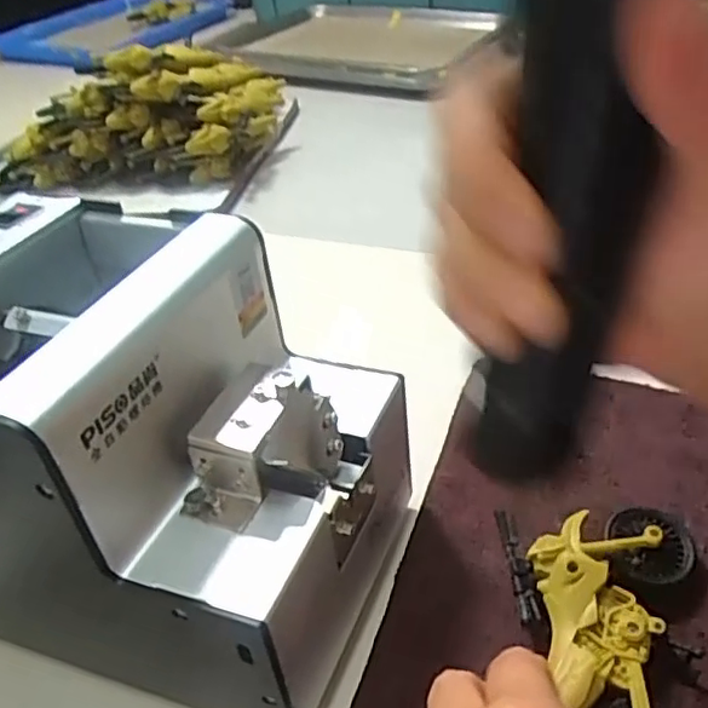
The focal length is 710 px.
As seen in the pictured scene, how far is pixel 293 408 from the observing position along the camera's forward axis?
0.843ft

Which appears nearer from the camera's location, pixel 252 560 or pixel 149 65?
pixel 252 560

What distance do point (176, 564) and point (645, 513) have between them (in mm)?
196

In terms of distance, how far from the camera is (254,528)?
240 mm

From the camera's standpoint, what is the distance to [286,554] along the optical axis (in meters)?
0.229

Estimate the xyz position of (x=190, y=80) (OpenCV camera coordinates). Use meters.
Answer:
(-0.147, -0.248, 0.665)

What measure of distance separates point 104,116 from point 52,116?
0.179 feet

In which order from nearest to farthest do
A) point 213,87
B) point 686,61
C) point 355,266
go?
point 686,61 < point 355,266 < point 213,87

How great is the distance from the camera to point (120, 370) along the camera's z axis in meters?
0.237

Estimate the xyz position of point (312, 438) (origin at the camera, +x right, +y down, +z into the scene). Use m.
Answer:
(-0.015, 0.031, 0.260)

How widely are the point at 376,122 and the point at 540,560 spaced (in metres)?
0.721

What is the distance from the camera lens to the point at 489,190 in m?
0.143

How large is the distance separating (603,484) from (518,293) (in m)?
0.219

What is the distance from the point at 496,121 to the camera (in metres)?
0.146

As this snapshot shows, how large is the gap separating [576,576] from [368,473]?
90 millimetres

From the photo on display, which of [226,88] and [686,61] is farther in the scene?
[226,88]

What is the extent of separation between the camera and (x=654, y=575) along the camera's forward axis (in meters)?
0.279

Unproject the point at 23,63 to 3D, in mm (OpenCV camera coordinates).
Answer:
(-506, -446, 1146)

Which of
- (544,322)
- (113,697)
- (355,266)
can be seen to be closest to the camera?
(544,322)

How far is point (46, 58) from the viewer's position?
1126 millimetres

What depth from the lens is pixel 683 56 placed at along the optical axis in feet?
0.369

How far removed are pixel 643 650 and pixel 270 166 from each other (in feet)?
1.894
